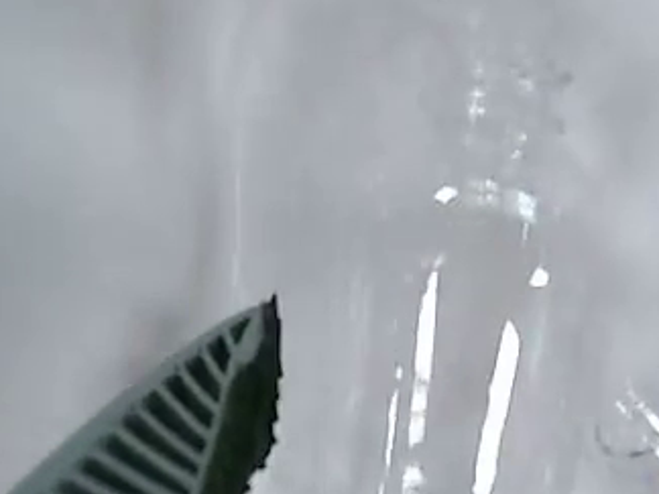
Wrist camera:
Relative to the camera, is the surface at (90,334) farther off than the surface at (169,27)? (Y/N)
Y

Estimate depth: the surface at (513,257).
roughly 15.9 cm

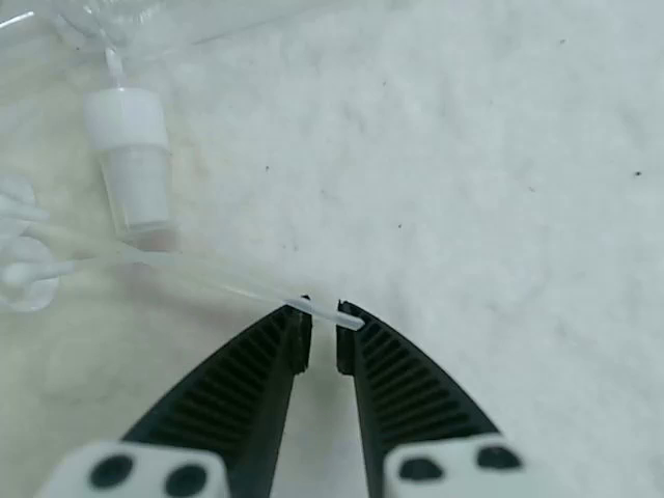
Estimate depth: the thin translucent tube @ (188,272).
roughly 17.5 cm

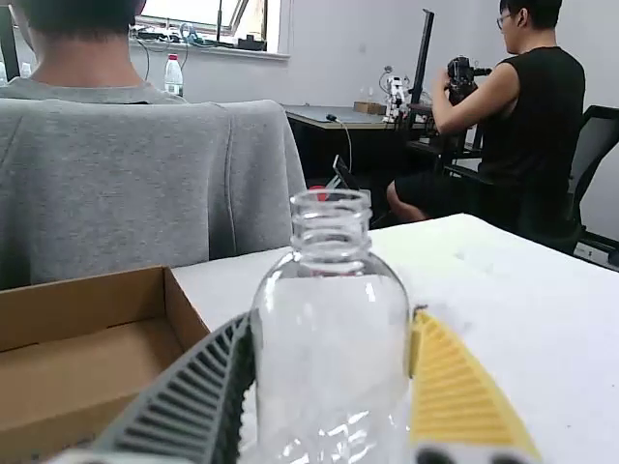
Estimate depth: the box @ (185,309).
roughly 39.1 cm

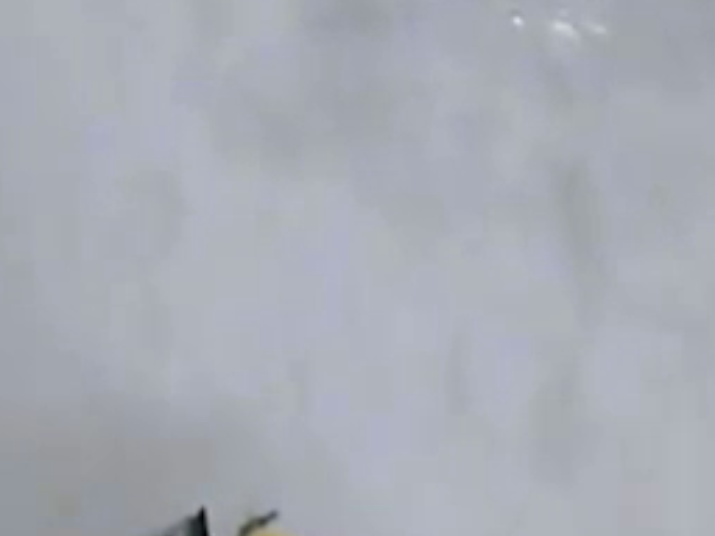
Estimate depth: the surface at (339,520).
roughly 15.9 cm

